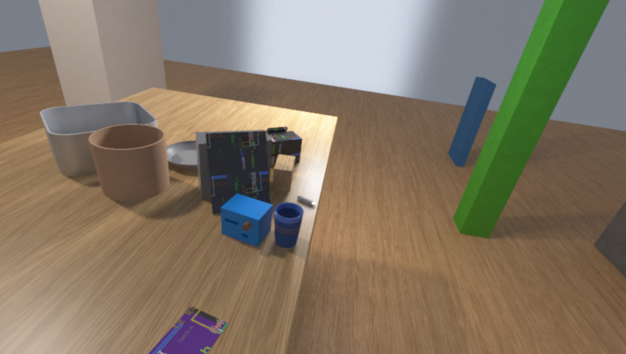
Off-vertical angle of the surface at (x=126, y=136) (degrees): 1 deg
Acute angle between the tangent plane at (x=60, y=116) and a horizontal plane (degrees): 90 deg
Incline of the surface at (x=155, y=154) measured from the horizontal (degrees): 89 deg
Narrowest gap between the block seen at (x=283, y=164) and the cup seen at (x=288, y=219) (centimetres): 13 centimeters
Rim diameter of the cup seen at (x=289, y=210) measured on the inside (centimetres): 4 centimeters
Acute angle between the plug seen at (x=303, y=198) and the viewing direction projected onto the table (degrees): 59 deg
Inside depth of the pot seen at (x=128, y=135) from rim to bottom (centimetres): 10 centimeters
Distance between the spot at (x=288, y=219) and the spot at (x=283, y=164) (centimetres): 20 centimeters
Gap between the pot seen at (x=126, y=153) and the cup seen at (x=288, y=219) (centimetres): 24 centimeters
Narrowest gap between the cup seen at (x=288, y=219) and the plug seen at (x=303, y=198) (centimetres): 10 centimeters
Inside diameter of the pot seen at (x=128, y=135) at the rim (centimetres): 11 centimeters
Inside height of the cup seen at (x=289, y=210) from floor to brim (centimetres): 5 centimeters
